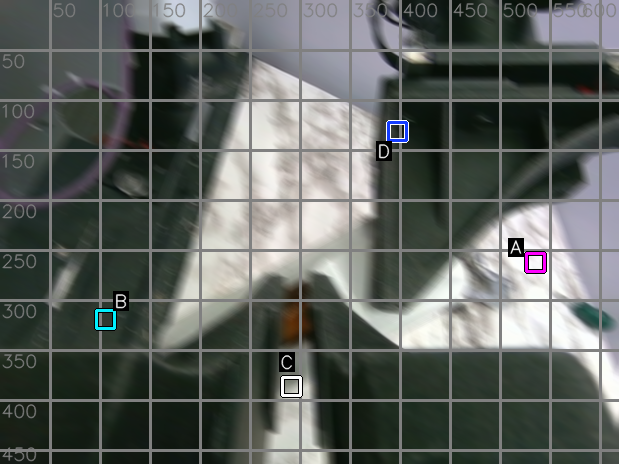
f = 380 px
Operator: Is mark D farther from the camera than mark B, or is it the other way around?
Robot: mark B
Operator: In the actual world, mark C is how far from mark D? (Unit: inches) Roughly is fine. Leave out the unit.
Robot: 4
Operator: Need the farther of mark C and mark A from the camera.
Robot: mark A
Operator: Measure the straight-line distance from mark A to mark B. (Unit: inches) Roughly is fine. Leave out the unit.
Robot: 27
